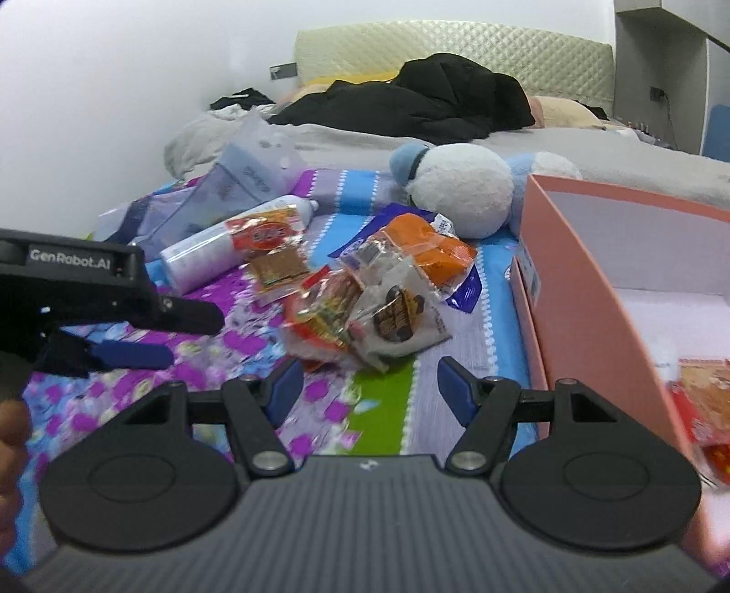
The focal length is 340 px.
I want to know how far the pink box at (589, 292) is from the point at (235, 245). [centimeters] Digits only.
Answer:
35.8
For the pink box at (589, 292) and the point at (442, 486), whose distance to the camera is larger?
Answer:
pink box at (589, 292)
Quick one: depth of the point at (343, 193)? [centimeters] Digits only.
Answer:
47.9
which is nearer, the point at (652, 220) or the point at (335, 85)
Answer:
point at (652, 220)
